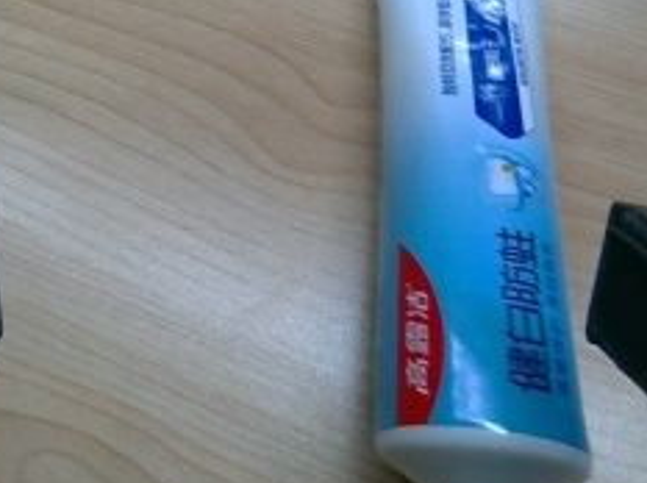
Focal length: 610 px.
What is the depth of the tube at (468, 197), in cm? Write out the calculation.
Real size ≈ 3.7 cm
Edge pixels: (378, 199), (552, 196)
Size in the image = √((552 - 378)² + (199 - 196)²) = 174 px
Depth = focal length × real size / size in the image = 610 × 3.7 / 174 = 13.0 cm
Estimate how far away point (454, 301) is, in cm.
11.6
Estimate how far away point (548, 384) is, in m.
0.11
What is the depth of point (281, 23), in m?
0.20
